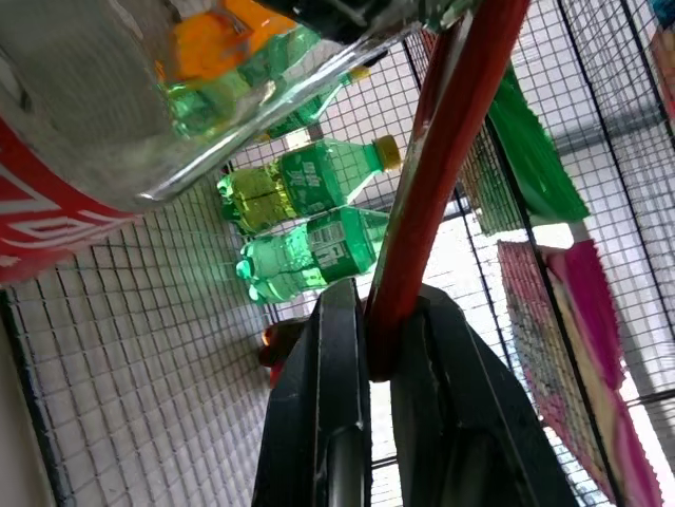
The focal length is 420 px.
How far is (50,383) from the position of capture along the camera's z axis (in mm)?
154

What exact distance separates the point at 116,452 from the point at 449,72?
0.629ft

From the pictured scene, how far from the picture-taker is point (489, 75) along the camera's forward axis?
63mm

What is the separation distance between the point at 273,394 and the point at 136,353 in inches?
6.52

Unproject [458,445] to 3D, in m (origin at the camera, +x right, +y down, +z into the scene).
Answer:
(0.018, 0.028, 0.060)

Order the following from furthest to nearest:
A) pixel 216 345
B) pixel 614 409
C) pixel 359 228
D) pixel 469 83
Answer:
pixel 359 228, pixel 216 345, pixel 614 409, pixel 469 83

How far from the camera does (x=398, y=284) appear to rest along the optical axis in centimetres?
7.6

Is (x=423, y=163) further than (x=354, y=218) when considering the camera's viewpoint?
No

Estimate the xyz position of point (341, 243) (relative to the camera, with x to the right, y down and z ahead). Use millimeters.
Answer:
(7, -8, 342)

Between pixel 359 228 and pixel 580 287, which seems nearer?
pixel 580 287

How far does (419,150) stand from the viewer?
0.069 meters

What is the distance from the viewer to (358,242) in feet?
1.120

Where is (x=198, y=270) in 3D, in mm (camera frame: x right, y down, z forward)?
(-93, 13, 291)

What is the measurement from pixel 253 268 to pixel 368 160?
0.137 metres

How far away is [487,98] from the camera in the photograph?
65 millimetres

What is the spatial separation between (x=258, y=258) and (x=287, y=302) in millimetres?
56

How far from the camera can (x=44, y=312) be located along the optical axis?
0.161 meters

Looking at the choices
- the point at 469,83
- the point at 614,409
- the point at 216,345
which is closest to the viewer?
the point at 469,83

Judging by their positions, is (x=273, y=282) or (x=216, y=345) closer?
(x=216, y=345)

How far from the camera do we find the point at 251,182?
0.365m

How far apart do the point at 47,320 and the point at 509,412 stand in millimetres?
170

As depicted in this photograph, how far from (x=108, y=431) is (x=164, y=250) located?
0.112 metres

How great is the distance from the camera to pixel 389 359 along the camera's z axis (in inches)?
3.20
